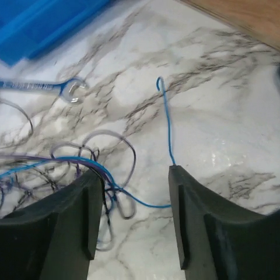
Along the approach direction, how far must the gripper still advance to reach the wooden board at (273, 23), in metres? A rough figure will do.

About 0.14m, forward only.

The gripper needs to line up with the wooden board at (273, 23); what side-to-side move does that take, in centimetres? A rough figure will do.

13cm to the right, approximately.

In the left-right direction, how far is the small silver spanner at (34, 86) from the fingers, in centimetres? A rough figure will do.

Probably 13cm to the left.

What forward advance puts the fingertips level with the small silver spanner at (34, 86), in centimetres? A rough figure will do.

15cm ahead.

